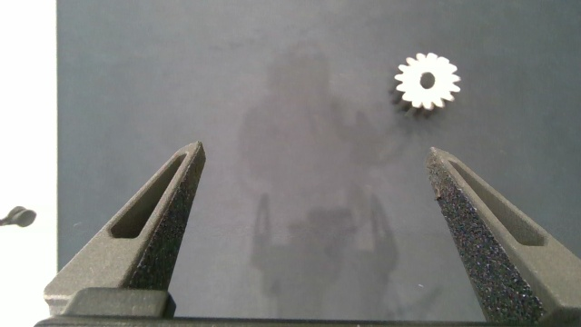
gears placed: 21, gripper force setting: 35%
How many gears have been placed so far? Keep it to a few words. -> 21 gears
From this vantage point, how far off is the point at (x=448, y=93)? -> 24.6cm
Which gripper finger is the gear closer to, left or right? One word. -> Right
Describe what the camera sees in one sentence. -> Two open gripper fingers over a dark grey surface, with a small white gear at the upper right and a white strip along the left edge.
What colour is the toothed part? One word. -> White
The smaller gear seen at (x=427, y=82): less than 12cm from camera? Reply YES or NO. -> NO
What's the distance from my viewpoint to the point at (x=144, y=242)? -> 7.5cm
